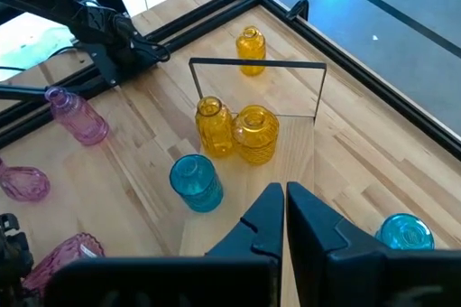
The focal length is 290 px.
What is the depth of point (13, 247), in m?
0.38
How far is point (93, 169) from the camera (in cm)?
55.8
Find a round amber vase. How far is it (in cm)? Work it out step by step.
Pixel: (212, 114)
Edges: (197, 127), (231, 125)
Apparent size = sqrt((231 - 197)**2 + (127 - 125)**2) = 34 px
Actual size ~ 5.2 cm
Distance from the camera = focal length * actual size / apparent size = 290 * 5.2 / 34 = 44.4 cm
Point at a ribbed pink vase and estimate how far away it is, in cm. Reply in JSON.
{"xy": [82, 246], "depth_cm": 43.6}
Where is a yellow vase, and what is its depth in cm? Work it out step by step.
Pixel: (256, 125)
Edges: (233, 135), (277, 135)
Apparent size = 277 - 233 = 44 px
Actual size ~ 6.6 cm
Distance from the camera = focal length * actual size / apparent size = 290 * 6.6 / 44 = 43.5 cm
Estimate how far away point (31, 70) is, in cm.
69.4
